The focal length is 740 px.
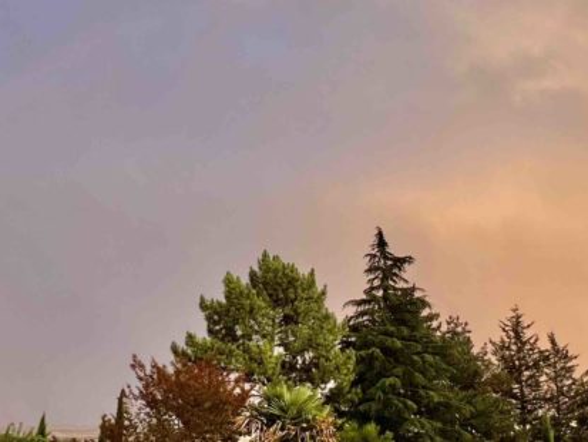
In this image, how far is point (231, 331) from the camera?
37589 millimetres

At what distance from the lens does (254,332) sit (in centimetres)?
3732

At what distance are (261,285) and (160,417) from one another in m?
14.8

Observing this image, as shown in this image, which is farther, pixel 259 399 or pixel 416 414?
pixel 416 414

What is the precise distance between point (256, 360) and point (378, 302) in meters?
6.57

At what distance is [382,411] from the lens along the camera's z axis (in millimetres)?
34000

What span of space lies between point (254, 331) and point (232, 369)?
249 centimetres

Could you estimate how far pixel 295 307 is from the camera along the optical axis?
38.4 m

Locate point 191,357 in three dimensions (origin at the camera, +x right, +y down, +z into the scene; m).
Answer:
(-4.84, 6.55, 35.94)

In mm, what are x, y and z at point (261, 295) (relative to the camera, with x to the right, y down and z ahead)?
(-1640, 3909, 38424)

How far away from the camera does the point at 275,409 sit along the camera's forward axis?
83.5 feet

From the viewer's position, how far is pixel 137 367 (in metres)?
25.8

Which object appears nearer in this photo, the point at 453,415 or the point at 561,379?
the point at 453,415

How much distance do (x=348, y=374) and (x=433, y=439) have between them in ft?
16.5

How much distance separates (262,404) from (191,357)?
10772 millimetres

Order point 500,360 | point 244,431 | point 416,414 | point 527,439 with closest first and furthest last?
point 244,431 < point 416,414 < point 527,439 < point 500,360

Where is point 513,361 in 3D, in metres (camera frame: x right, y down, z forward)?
(15.54, 10.02, 51.10)

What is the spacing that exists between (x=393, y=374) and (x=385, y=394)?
1077 mm

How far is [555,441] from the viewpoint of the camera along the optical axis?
46.5 metres

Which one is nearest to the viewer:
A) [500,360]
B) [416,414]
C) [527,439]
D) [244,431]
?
[244,431]

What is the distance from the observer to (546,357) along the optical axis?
168 ft

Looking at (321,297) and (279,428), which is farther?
(321,297)

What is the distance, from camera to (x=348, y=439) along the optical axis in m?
27.7
